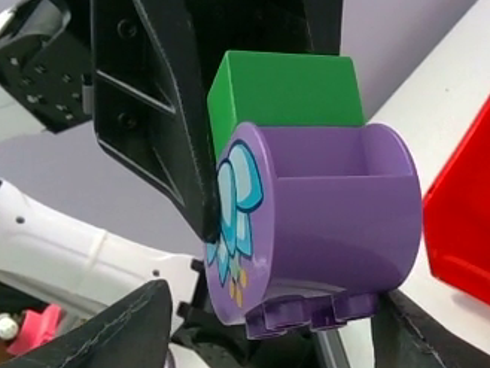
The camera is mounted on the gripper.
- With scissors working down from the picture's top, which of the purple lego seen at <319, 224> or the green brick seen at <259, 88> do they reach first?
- The green brick
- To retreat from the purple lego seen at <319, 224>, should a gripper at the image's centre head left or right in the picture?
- Left
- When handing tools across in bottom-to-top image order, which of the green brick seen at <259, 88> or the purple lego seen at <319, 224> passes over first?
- The purple lego
